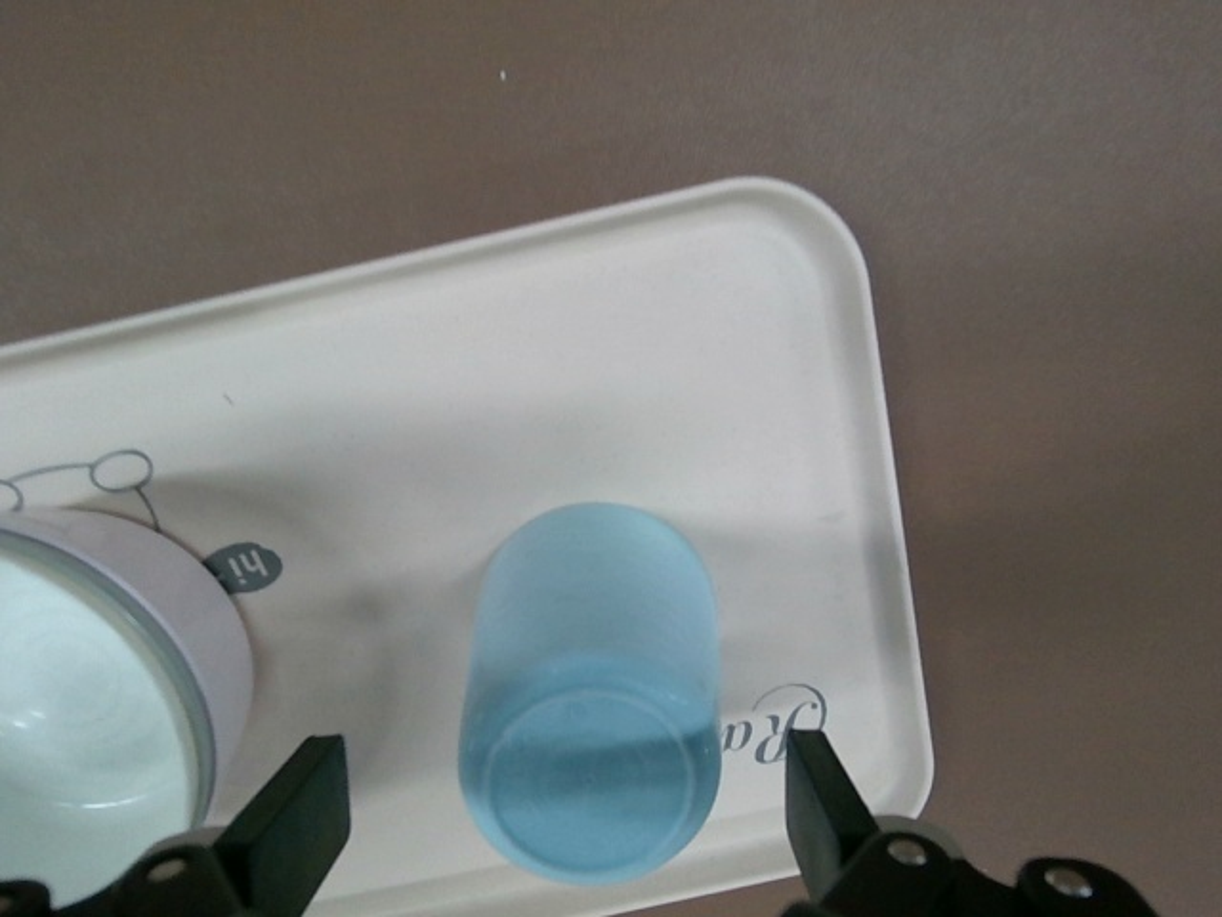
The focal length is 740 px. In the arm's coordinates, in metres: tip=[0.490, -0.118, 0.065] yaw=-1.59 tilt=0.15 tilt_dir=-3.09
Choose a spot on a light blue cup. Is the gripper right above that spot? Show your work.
Light blue cup: at (587, 746)
Where the gripper would land: (570, 746)
Offset right in the image ~ 0.005 m
Offset up in the image ~ 0.010 m
Image right, in the arm's axes = (cos(yaw), sin(yaw)) = (cos(-1.59), sin(-1.59)) = (-0.019, -1.000)
Image up, in the arm's axes = (-sin(yaw), cos(yaw)) = (1.000, -0.019)
Move = offset right * image right + offset up * image up = 0.005 * (-0.019, -1.000) + 0.010 * (1.000, -0.019) = (0.010, -0.005) m
Goal = tip + move = (0.490, -0.118) + (0.010, -0.005) = (0.500, -0.123) m
Distance to move = sqrt(0.010**2 + (-0.005)**2) = 0.011 m
Lined up (within 0.02 m)? 0.011 < 0.02, so yes
